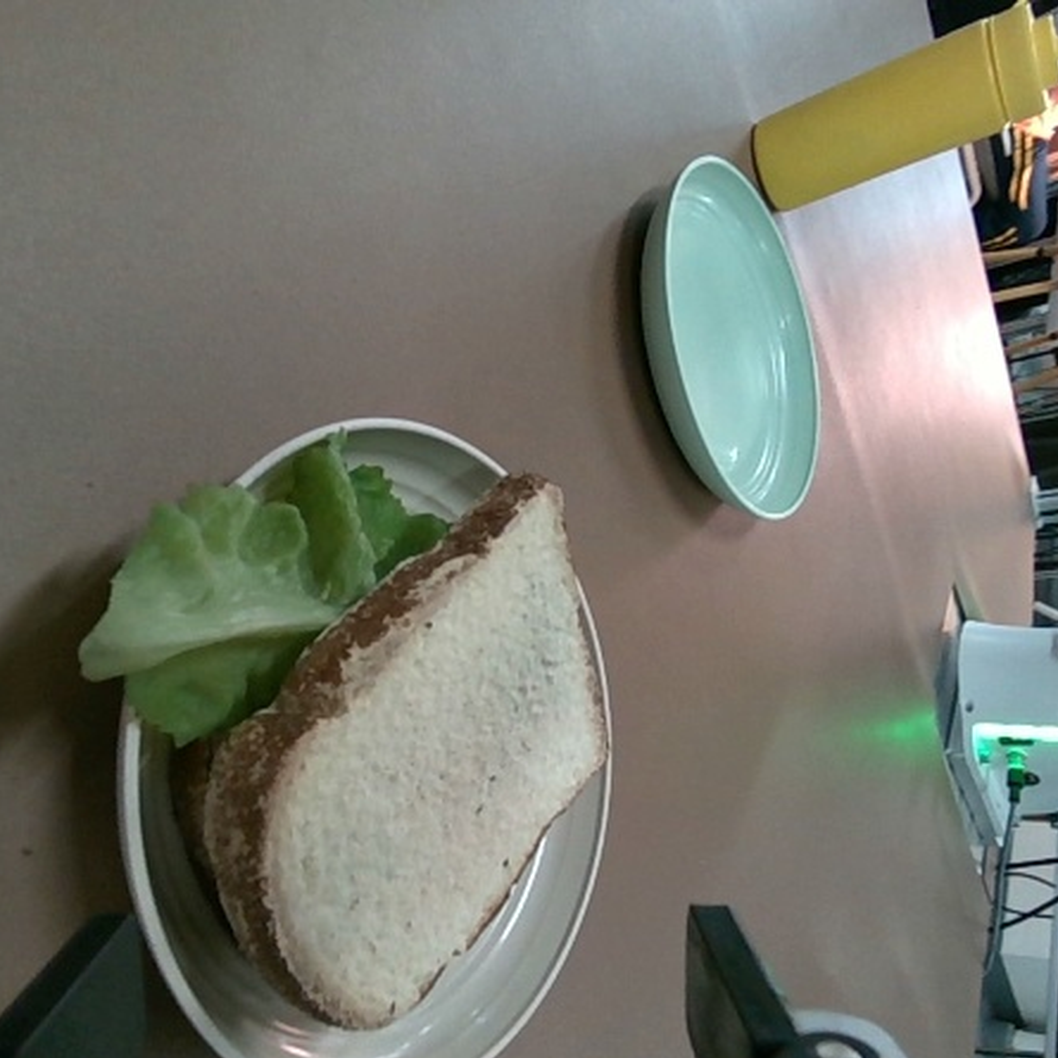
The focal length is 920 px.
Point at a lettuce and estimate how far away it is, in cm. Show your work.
Pixel: (236, 576)
Opposite edges: (175, 505), (306, 642)
Apparent span = sqrt((306 - 175)^2 + (642 - 505)^2) = 190 px
True span ≈ 4.6 cm
Distance = focal length * true span / apparent span = 920 * 4.6 / 190 = 22.3 cm
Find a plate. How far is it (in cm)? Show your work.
Pixel: (721, 303)
Opposite edges: (685, 169), (772, 517)
Apparent span = sqrt((772 - 685)^2 + (517 - 169)^2) = 359 px
True span ≈ 19.4 cm
Distance = focal length * true span / apparent span = 920 * 19.4 / 359 = 49.7 cm
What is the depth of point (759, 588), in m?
0.55
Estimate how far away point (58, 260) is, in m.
0.23
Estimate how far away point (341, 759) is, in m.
0.21
